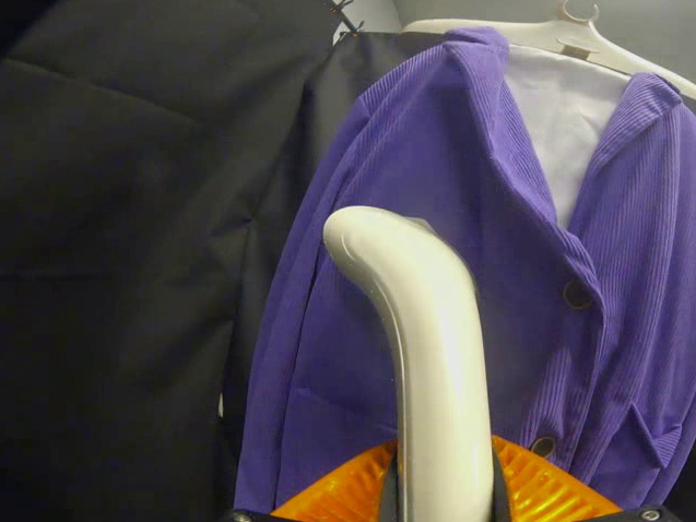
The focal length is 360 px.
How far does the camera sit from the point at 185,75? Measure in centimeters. 57.9 centimeters
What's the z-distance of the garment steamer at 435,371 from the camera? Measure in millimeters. 107 millimeters
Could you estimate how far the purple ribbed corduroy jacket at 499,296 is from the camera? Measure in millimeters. 208 millimeters
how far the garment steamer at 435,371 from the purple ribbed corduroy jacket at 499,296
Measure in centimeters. 12.2 centimeters
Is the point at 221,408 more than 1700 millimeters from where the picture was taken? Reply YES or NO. NO
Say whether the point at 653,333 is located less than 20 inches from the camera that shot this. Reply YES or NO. YES
